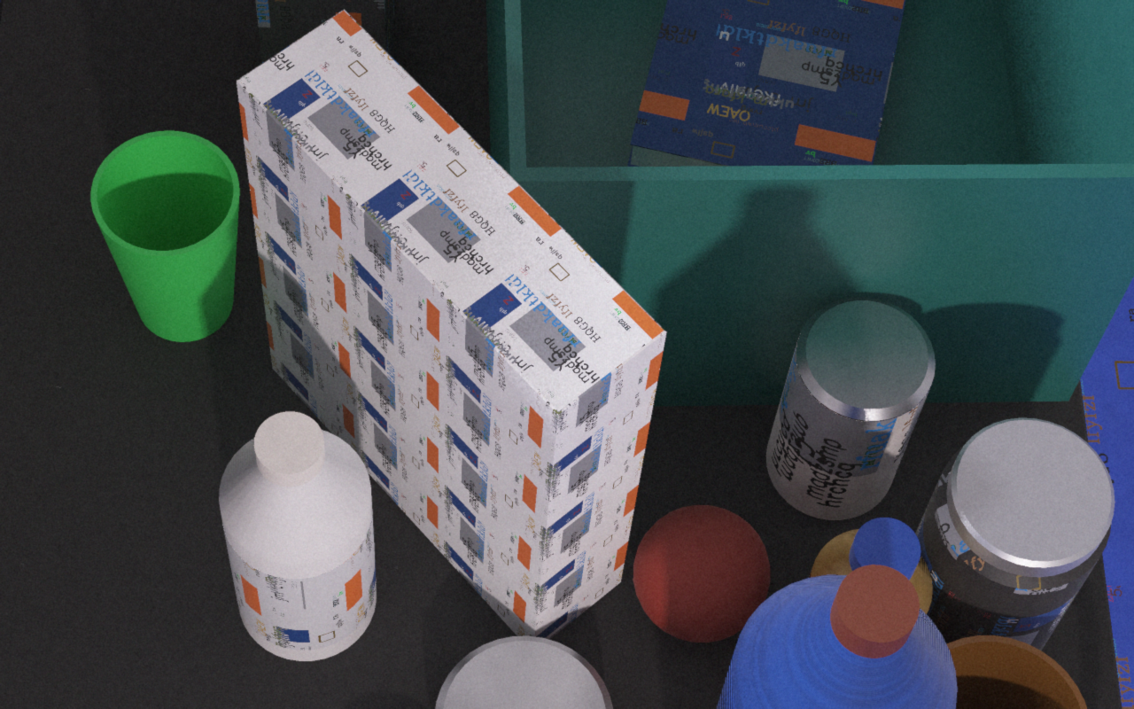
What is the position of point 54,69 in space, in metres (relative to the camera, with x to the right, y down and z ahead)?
(-0.283, -0.158, 1.315)

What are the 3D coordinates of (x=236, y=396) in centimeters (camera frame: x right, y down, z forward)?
(-17.1, 2.2, 122.6)

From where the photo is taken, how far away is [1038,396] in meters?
1.244

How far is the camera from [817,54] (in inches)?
51.73

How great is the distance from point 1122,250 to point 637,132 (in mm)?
289

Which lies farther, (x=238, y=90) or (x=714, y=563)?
(x=714, y=563)

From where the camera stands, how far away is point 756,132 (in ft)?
4.224

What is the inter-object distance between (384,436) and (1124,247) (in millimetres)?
362

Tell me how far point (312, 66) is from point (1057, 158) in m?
0.431

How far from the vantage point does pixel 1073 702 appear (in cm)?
106.5

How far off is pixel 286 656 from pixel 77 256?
0.838 feet

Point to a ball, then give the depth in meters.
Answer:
[701, 573], 1.124 meters

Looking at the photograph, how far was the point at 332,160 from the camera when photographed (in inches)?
38.84

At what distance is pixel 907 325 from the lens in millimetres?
1126

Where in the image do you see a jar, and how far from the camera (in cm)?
(1014, 531), 105.0 cm

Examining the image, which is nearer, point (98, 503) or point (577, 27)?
point (98, 503)

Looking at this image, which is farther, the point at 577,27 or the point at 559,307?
the point at 577,27

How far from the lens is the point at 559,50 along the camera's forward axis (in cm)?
133.5

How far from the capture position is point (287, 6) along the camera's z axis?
117.9cm
